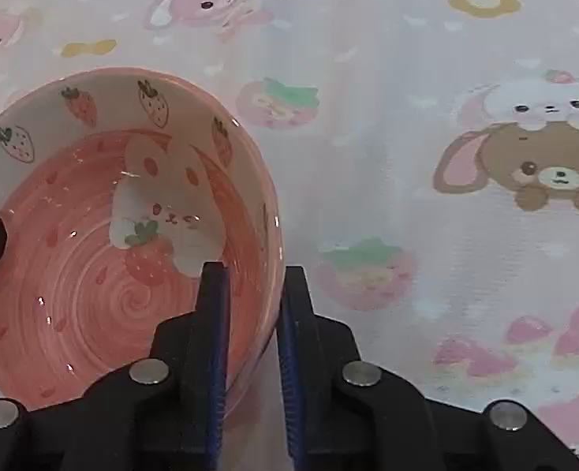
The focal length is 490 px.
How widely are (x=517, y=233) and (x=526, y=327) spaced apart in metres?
0.032

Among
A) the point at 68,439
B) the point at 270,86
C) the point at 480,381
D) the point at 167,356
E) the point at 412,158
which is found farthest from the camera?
the point at 270,86

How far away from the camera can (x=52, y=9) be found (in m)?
0.247

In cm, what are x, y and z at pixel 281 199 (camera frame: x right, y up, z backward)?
(-0.3, 1.3, -17.6)

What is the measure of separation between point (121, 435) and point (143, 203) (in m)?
0.117

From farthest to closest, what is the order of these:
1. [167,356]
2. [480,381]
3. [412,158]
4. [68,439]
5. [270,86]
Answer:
[270,86]
[412,158]
[480,381]
[167,356]
[68,439]

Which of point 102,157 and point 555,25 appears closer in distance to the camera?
point 102,157

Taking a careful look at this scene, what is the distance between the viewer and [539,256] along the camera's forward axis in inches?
6.04

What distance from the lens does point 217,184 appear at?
147mm

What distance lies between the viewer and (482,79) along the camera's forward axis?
18.0 cm

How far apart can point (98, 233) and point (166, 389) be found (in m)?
0.110

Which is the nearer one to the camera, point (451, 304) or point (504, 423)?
point (504, 423)

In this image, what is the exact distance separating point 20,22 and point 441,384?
29.6 centimetres

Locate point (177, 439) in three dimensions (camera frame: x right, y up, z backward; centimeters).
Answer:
(-1.7, -3.3, -7.1)

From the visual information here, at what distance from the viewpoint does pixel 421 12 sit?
196mm

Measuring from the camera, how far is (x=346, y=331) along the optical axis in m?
0.098

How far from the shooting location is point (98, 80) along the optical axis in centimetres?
14.0

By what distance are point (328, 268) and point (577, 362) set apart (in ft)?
0.309

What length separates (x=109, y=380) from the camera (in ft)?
0.251

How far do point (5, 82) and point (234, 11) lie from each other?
0.138m

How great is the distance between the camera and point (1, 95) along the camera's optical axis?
22.6cm

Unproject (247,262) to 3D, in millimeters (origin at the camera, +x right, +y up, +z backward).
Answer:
(-12, -8, -139)

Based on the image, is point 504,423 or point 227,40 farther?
point 227,40
